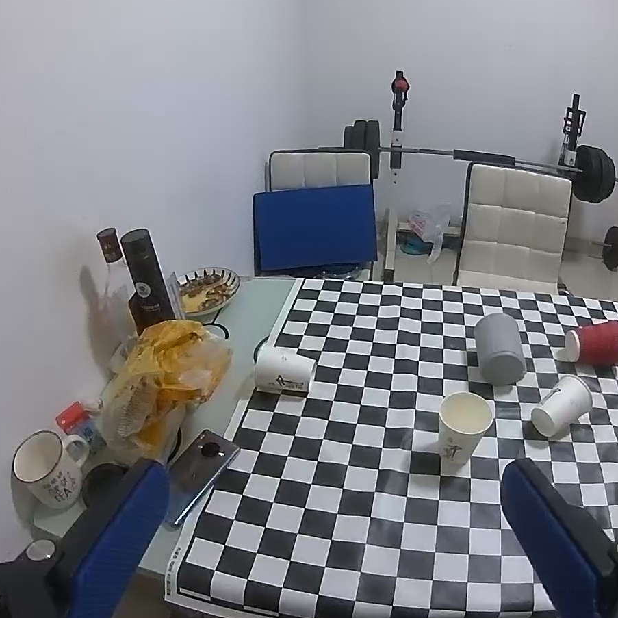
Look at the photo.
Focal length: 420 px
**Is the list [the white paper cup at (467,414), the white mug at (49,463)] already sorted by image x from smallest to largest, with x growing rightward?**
no

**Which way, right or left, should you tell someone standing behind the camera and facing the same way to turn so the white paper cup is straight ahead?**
right

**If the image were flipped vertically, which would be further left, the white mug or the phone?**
the white mug

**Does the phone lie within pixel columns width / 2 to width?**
no

